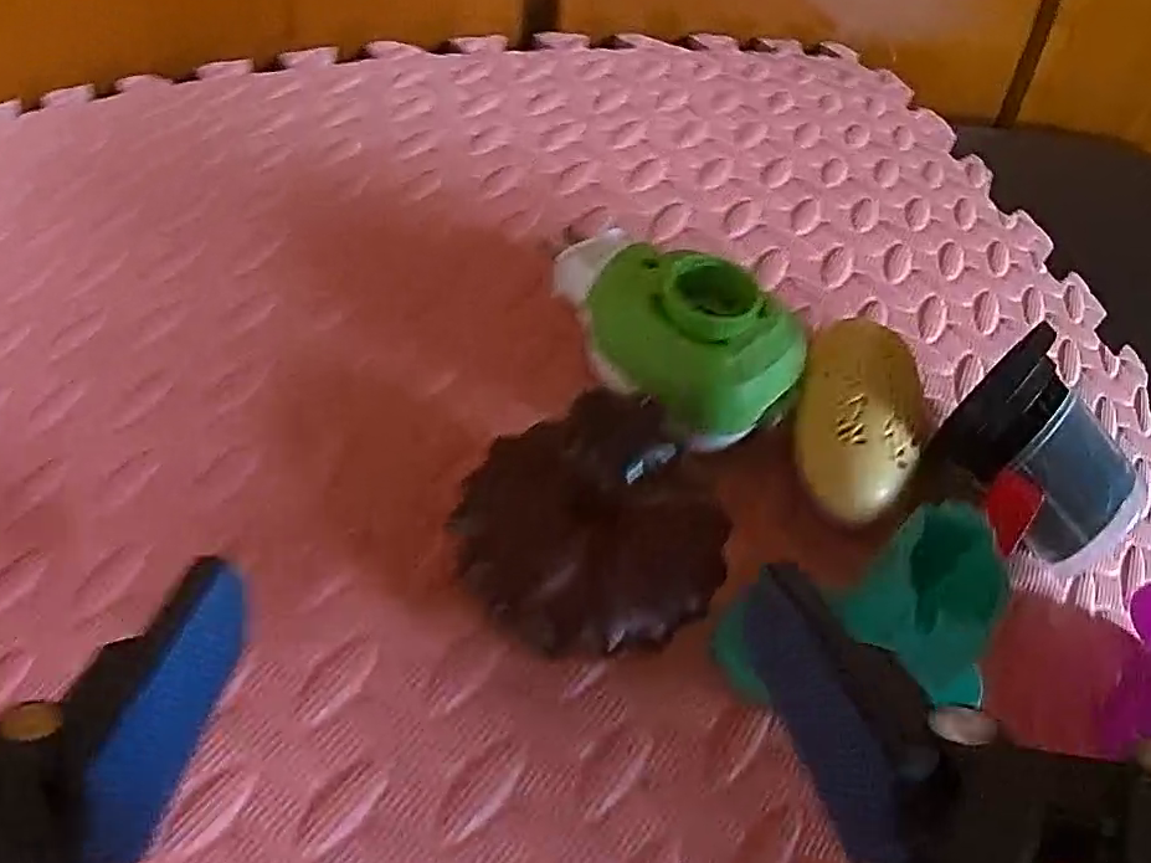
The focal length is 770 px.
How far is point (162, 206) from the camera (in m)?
0.287
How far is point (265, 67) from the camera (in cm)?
38.0
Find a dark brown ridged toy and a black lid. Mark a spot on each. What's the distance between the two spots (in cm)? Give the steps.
Dark brown ridged toy: pixel (586, 529), depth: about 16.1 cm
Black lid: pixel (1013, 400), depth: about 17.6 cm
Offset in the image plane: about 12.6 cm
Depth offset = 17.6 - 16.1 = 1.5 cm
Total distance = sqrt(offset in the image plane^2 + depth offset^2) = sqrt(12.6^2 + 1.5^2) = 12.7 cm
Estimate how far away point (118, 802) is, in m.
0.064
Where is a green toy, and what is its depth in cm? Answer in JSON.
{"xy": [683, 327], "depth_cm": 20.0}
